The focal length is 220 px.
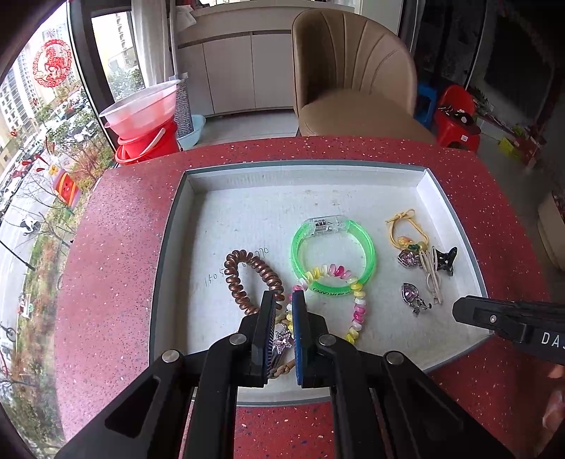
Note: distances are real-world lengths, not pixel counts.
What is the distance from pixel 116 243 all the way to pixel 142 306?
0.308ft

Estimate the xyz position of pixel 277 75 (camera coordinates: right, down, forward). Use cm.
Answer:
(-4.6, -104.6, 108.2)

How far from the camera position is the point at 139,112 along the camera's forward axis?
22.50 inches

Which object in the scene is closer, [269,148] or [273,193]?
[273,193]

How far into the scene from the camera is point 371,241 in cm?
18.5

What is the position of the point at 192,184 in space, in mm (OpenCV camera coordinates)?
(-101, -63, 219)

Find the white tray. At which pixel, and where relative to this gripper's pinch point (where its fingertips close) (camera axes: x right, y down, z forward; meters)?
(448,212), offset (0.184, -0.067, 0.061)

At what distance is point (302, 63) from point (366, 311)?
2.352ft

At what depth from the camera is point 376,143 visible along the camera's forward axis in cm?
30.0

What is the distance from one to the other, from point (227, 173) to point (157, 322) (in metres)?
0.159

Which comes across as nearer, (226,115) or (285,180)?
(285,180)

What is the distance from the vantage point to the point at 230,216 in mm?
215

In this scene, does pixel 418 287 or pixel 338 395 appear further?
pixel 418 287

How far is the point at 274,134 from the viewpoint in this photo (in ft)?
4.069

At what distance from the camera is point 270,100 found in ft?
4.083

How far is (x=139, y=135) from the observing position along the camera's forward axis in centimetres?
66.5

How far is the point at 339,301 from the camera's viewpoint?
0.564ft

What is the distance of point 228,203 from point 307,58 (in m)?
0.665
